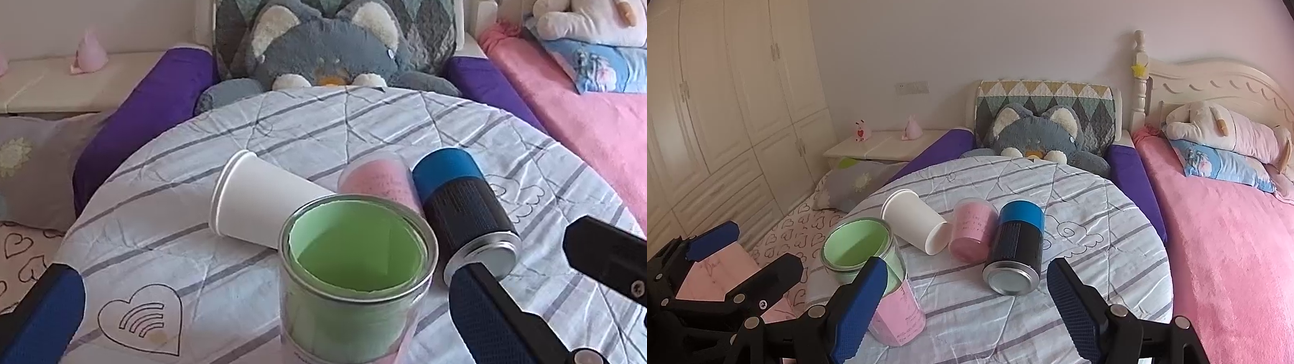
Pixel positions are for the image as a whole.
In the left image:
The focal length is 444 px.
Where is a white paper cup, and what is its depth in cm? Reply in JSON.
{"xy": [262, 206], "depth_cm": 33.1}
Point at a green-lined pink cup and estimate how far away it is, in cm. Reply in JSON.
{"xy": [349, 317], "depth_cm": 16.0}
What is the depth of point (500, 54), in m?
1.114
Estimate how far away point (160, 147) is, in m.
0.500
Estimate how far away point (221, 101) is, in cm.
100.4
